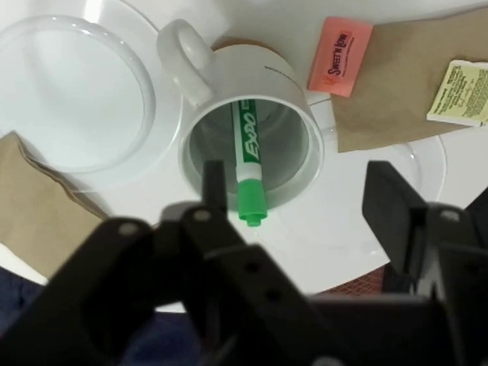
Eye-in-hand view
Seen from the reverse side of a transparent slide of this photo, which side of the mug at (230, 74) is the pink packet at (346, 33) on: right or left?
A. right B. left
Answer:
B. left
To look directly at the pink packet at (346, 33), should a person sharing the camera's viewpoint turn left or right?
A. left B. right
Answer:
B. right
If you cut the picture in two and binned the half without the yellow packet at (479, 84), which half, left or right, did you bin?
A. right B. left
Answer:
B. left
